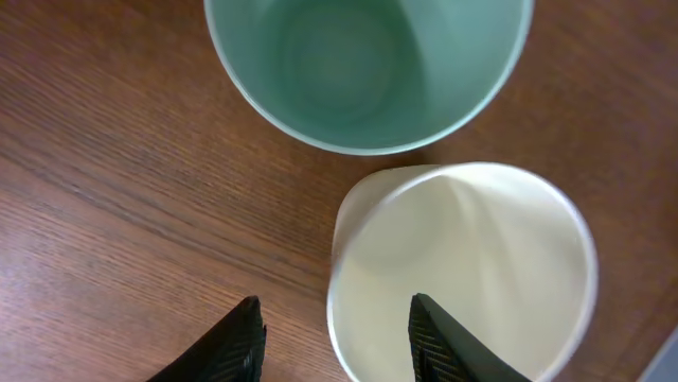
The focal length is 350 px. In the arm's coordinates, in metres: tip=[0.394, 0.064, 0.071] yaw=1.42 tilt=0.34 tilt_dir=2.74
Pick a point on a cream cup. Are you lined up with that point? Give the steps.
Cream cup: pixel (460, 270)
Spot straight below the gripper: (335, 303)
Gap right in the picture ≈ 0.067 m
Gap up in the picture ≈ -0.014 m, ignoring height (the point only appears above the landing spot because of the viewpoint)
Picture right, in the arm's axes = (cos(yaw), sin(yaw)) = (cos(1.42), sin(1.42)) = (0.150, 0.989)
Picture up, in the arm's axes = (-sin(yaw), cos(yaw)) = (-0.989, 0.150)
Move = gap right × picture right + gap up × picture up = 0.067 × (0.150, 0.989) + (-0.014) × (-0.989, 0.150) = (0.024, 0.064) m
Goal = tip + move = (0.394, 0.064) + (0.024, 0.064) = (0.418, 0.128) m
Distance to move = √(0.024² + 0.064²) = 0.068 m
Lined up (within 0.02 m)? 0.068 ≥ 0.02, so no
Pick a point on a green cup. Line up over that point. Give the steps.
Green cup: pixel (364, 64)
Spot straight below the gripper: (335, 303)
Gap right in the picture ≈ 0.018 m
Gap up in the picture ≈ 0.085 m
Picture right, in the arm's axes = (cos(yaw), sin(yaw)) = (cos(1.42), sin(1.42)) = (0.150, 0.989)
Picture up, in the arm's axes = (-sin(yaw), cos(yaw)) = (-0.989, 0.150)
Move = gap right × picture right + gap up × picture up = 0.018 × (0.150, 0.989) + 0.085 × (-0.989, 0.150) = (-0.081, 0.031) m
Goal = tip + move = (0.394, 0.064) + (-0.081, 0.031) = (0.313, 0.095) m
Distance to move = √((-0.081)² + 0.031²) = 0.087 m
Already lined up (within 0.02 m)? 0.087 ≥ 0.02, so no
